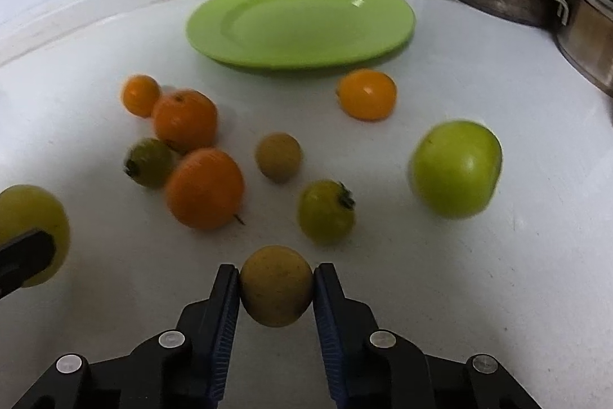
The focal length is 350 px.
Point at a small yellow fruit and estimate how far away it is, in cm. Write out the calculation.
Location: (275, 276)
Edges: (276, 245), (276, 327)
Size in pixels = 327 - 245 = 82 px
Real size ≈ 2.8 cm
Distance from the camera = focal length · real size / size in pixels = 350 · 2.8 / 82 = 12.0 cm
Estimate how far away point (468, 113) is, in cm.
22.1
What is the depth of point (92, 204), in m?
0.202
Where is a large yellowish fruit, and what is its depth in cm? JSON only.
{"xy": [22, 208], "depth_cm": 12.7}
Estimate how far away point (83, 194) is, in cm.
20.9
